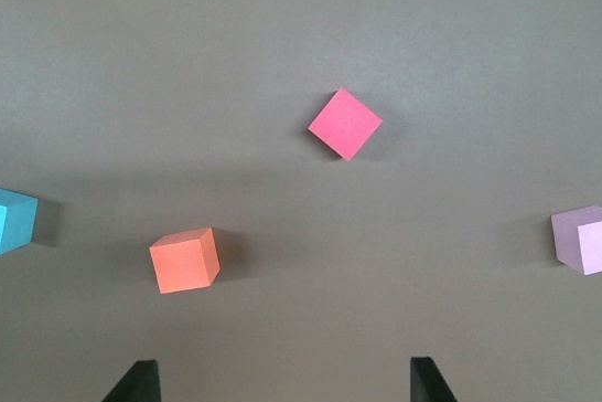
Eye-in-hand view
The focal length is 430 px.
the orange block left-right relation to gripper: left
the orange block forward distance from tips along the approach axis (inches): 13.3
